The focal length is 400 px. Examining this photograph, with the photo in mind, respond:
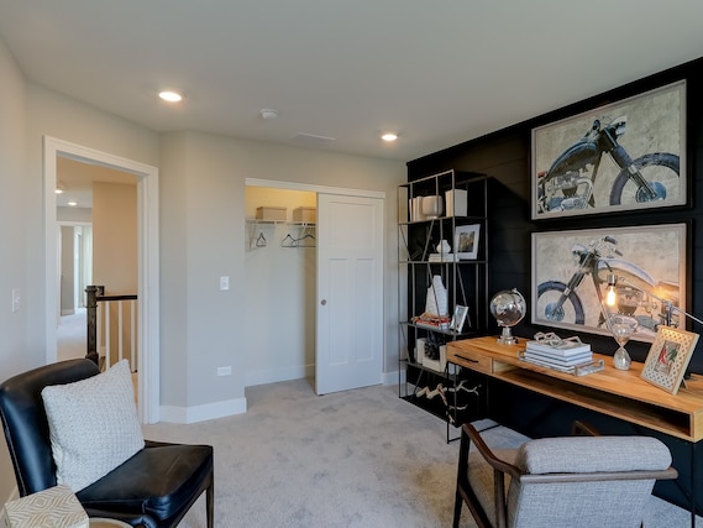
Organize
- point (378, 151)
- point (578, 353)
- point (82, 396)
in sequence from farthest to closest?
point (378, 151) → point (578, 353) → point (82, 396)

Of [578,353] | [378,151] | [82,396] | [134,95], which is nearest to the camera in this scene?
[82,396]

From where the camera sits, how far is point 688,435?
5.27 feet

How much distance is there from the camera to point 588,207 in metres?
2.54

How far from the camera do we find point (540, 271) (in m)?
2.86

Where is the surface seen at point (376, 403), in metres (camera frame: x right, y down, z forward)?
(0.24, 1.32, 3.74)

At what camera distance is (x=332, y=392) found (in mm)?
4047

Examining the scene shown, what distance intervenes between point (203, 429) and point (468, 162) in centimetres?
320

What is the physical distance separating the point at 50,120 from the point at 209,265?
56.5 inches

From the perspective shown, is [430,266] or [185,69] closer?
[185,69]

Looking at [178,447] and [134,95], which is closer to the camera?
[178,447]

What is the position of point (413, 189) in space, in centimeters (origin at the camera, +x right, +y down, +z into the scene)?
(66, -78, 417)

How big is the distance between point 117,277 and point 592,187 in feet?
18.0

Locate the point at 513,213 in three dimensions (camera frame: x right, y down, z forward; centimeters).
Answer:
(130, -41, 314)

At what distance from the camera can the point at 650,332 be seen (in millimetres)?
2215

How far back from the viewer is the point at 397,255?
4330 millimetres

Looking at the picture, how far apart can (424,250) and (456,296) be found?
2.00 feet

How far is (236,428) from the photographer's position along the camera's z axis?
3236 mm

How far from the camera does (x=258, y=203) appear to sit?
440 cm

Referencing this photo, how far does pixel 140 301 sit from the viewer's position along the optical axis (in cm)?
341

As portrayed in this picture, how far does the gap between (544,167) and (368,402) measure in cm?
254

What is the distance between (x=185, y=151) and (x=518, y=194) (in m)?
2.74

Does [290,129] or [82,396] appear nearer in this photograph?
[82,396]
